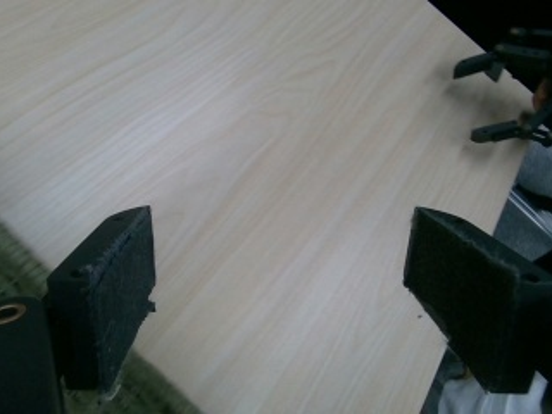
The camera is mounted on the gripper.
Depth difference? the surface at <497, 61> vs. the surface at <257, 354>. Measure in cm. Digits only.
15.6
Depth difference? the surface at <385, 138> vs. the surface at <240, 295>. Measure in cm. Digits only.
11.5
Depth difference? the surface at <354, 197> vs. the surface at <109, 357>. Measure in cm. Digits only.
27.5
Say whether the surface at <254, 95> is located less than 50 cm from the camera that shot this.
Yes
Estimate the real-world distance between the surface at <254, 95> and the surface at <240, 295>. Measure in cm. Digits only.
18.2
